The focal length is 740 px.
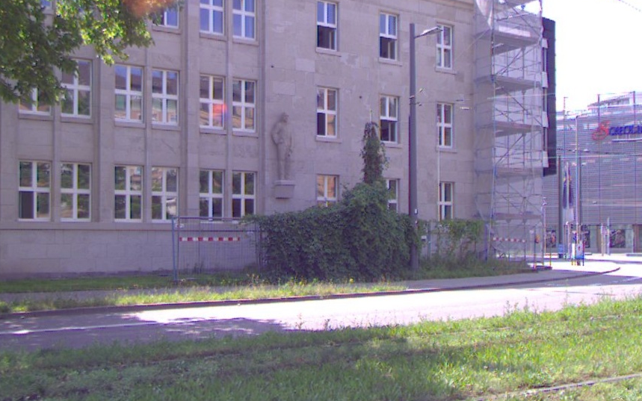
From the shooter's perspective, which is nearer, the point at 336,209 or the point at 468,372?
the point at 468,372

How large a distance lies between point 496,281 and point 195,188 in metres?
11.3

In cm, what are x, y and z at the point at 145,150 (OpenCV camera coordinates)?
(-641, -176, 2656)

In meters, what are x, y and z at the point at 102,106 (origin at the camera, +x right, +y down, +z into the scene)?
(-7.65, -3.17, 25.50)

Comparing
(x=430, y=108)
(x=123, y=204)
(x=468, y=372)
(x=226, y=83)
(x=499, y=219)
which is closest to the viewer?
(x=468, y=372)

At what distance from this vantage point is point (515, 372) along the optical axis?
7.43 metres

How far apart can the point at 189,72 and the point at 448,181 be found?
1354cm

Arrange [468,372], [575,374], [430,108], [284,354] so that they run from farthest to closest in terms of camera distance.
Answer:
1. [430,108]
2. [284,354]
3. [575,374]
4. [468,372]

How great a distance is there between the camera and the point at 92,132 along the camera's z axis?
2551 cm

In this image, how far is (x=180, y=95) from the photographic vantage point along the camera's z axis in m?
27.4

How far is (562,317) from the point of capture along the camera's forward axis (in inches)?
502

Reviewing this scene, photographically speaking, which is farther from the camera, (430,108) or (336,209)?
(430,108)

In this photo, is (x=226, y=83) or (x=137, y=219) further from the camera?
(x=226, y=83)

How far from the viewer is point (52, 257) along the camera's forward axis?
2425 centimetres

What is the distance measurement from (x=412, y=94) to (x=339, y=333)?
2414 cm

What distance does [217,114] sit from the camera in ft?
111

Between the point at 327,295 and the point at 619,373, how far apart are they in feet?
38.9

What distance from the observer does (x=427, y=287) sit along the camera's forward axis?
73.0ft

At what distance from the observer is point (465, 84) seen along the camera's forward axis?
35361 millimetres

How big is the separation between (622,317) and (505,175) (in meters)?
21.6

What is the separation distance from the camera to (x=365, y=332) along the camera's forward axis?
10.8m

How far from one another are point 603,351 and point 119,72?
2381cm

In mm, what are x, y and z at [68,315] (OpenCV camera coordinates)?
(-4838, 2110, 13764)
